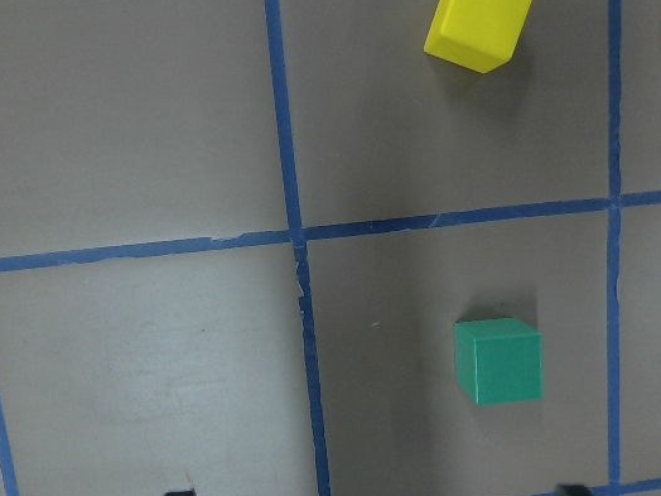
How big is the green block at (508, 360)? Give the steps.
Real size ~ 6.2 cm
Opposite edges: (456, 363), (541, 359)
Size in pixels = sqrt((541 - 456)**2 + (363 - 359)**2) = 85 px
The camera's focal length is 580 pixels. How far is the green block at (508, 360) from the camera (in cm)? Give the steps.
Depth = focal length * real size / size in pixels = 580 * 6.2 / 85 = 42.3 cm
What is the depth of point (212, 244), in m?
0.427
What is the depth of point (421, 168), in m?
0.428
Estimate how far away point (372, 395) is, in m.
0.458
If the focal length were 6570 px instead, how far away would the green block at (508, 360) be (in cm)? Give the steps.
Depth = focal length * real size / size in pixels = 6570 * 6.2 / 85 = 479.2 cm
